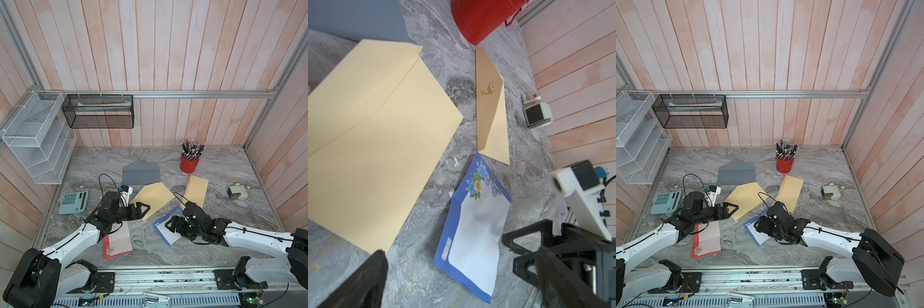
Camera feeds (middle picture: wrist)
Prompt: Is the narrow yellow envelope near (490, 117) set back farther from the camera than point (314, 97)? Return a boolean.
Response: True

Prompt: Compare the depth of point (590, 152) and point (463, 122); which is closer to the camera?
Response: point (463, 122)

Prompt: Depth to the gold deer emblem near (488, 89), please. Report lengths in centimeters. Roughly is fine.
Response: 32

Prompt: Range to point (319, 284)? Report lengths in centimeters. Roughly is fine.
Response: 13

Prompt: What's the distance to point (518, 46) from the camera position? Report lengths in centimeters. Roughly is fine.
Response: 59

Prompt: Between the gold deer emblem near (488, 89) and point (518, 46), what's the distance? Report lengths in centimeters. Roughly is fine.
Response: 38

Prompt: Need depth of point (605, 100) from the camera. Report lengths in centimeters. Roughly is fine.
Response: 57

